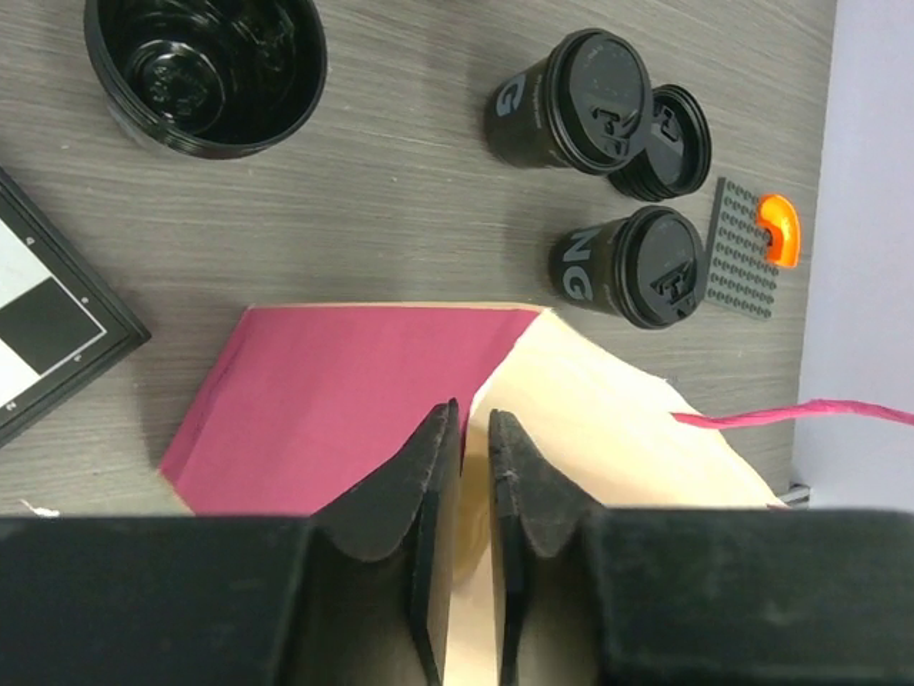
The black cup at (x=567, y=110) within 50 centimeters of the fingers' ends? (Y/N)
Y.

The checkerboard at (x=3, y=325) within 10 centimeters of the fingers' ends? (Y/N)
N.

